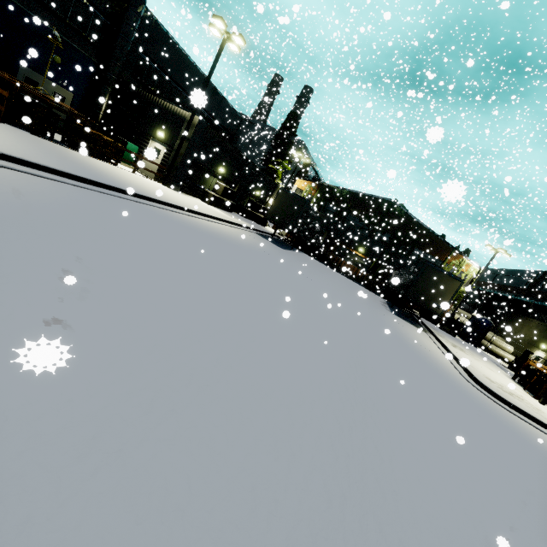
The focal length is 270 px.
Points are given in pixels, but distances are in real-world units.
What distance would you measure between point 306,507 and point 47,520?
204 centimetres

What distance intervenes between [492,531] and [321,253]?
105 ft

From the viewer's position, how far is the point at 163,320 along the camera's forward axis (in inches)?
166

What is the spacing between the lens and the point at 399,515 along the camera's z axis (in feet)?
9.99

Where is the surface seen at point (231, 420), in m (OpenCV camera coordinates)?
(-0.48, 1.66, 3.09)

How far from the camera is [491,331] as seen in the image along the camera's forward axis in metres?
33.3

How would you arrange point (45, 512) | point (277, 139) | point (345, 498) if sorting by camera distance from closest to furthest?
1. point (45, 512)
2. point (345, 498)
3. point (277, 139)

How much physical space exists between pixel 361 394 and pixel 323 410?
148 cm

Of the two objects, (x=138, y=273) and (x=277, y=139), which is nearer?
(x=138, y=273)

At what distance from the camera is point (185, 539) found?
6.23 feet

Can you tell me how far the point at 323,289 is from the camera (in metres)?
14.2

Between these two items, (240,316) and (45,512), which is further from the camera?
(240,316)

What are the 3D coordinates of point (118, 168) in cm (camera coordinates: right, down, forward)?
(-846, -571, 1491)

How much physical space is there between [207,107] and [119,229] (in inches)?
1057

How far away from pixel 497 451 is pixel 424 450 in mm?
3105

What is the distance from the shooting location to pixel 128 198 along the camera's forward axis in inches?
413

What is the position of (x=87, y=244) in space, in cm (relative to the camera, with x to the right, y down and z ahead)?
(-359, -55, 529)

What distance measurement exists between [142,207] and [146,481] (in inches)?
406

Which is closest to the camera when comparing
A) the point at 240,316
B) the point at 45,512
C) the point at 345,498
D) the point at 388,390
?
the point at 45,512

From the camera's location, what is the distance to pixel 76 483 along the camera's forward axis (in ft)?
6.18

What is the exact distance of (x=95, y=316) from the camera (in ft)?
11.5

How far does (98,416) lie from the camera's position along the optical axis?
7.80ft

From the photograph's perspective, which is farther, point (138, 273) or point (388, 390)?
point (388, 390)
